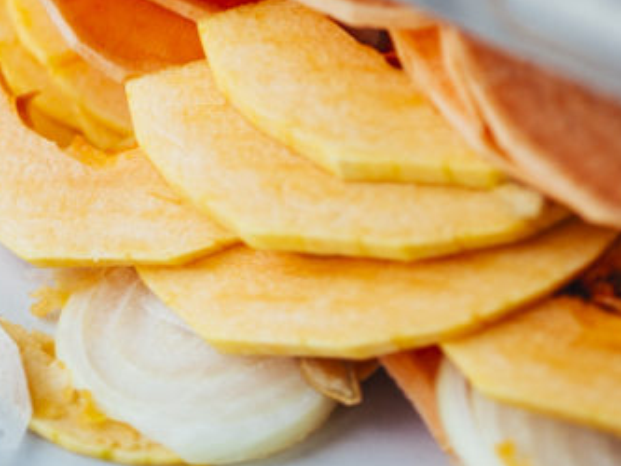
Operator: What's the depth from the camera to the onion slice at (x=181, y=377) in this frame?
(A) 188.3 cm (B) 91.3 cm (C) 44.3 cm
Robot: C
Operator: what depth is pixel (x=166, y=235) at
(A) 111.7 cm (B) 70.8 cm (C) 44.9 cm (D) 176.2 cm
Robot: C
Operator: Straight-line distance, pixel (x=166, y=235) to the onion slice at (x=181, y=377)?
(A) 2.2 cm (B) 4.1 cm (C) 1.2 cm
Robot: A
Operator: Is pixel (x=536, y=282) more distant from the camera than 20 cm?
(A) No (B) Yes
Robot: B
